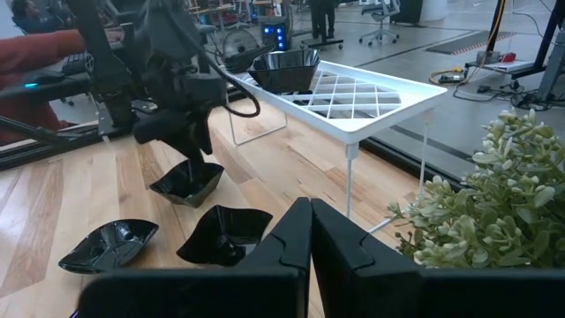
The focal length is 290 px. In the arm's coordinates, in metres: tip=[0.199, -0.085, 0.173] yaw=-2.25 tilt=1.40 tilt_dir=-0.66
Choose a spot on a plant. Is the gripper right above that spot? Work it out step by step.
Plant: pixel (491, 225)
Going straight down, the gripper lands: below the image
Gap right in the image ≈ 0.076 m
Gap up in the image ≈ 0.005 m
Image right, in the arm's axes = (cos(yaw), sin(yaw)) = (cos(-2.25), sin(-2.25)) = (-0.628, -0.778)
Image up, in the arm's axes = (-sin(yaw), cos(yaw)) = (0.778, -0.628)
Move = gap right × image right + gap up × image up = 0.076 × (-0.628, -0.778) + 0.005 × (0.778, -0.628) = (-0.044, -0.062) m
New position = tip + move = (0.199, -0.085) + (-0.044, -0.062) = (0.155, -0.147) m
Distance to move = √((-0.044)² + (-0.062)²) = 0.076 m
Lined up (within 0.02 m)? 0.076 ≥ 0.02, so no
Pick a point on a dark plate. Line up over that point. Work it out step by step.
Dark plate: pixel (110, 246)
Going straight down, the gripper lands: below the image
Gap right in the image ≈ -0.244 m
Gap up in the image ≈ 0.162 m
Image right, in the arm's axes = (cos(yaw), sin(yaw)) = (cos(-2.25), sin(-2.25)) = (-0.628, -0.778)
Image up, in the arm's axes = (-sin(yaw), cos(yaw)) = (0.778, -0.628)
Move = gap right × image right + gap up × image up = -0.244 × (-0.628, -0.778) + 0.162 × (0.778, -0.628) = (0.279, 0.088) m
New position = tip + move = (0.199, -0.085) + (0.279, 0.088) = (0.478, 0.003) m
Distance to move = √(0.279² + 0.088²) = 0.293 m
Already lined up (within 0.02 m)? 0.293 ≥ 0.02, so no
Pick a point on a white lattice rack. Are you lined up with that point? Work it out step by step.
White lattice rack: pixel (362, 101)
Going straight down, the gripper lands: below the image
Gap right in the image ≈ 0.072 m
Gap up in the image ≈ 0.219 m
Image right, in the arm's axes = (cos(yaw), sin(yaw)) = (cos(-2.25), sin(-2.25)) = (-0.628, -0.778)
Image up, in the arm's axes = (-sin(yaw), cos(yaw)) = (0.778, -0.628)
Move = gap right × image right + gap up × image up = 0.072 × (-0.628, -0.778) + 0.219 × (0.778, -0.628) = (0.125, -0.194) m
New position = tip + move = (0.199, -0.085) + (0.125, -0.194) = (0.324, -0.279) m
Distance to move = √(0.125² + (-0.194)²) = 0.231 m
Lined up (within 0.02 m)? 0.231 ≥ 0.02, so no
